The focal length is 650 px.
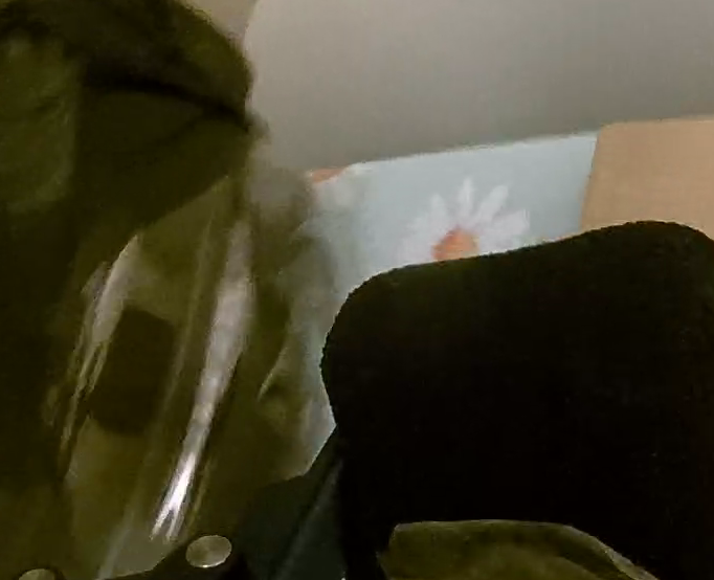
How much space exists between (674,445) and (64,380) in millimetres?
122

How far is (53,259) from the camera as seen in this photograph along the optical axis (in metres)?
0.129

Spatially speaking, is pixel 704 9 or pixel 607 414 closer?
pixel 607 414

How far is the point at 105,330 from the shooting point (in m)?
0.143

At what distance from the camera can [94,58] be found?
0.446ft

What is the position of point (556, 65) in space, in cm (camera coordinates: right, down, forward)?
(8.0, -9.4, 24.8)

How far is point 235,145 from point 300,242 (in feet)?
0.147

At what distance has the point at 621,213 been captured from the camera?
0.178m

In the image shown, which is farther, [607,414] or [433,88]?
[433,88]

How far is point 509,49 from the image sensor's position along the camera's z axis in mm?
261

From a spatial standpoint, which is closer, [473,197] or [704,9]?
[704,9]

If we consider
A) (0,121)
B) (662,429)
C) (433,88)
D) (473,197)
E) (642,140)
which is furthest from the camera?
(433,88)

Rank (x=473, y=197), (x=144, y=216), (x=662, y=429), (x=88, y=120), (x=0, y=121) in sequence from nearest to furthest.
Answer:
(x=662, y=429) < (x=0, y=121) < (x=88, y=120) < (x=144, y=216) < (x=473, y=197)

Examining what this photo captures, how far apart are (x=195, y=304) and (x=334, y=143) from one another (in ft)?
0.663

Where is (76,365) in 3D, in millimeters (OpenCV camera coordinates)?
(-65, 17, 136)

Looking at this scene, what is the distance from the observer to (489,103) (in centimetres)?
27.7

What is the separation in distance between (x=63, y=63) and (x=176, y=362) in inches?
3.05

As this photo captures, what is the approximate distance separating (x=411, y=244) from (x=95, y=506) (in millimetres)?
159

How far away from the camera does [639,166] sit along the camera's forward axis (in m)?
0.179

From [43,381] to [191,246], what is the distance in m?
0.059

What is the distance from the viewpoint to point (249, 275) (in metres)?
0.194

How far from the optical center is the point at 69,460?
0.449ft

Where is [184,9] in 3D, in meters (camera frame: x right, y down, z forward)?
(-0.051, -0.074, 0.162)
